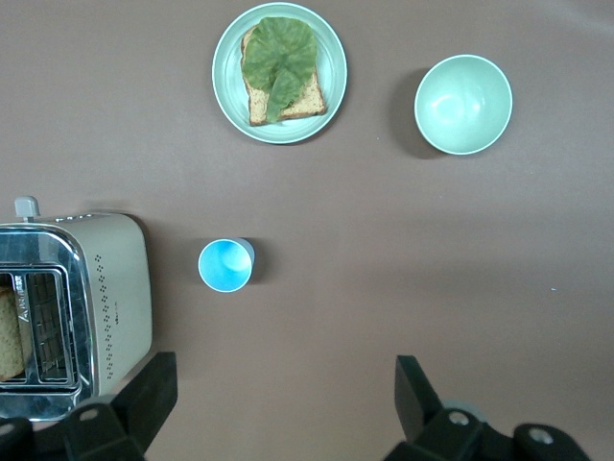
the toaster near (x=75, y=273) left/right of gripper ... left
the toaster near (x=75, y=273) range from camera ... 43.4 cm
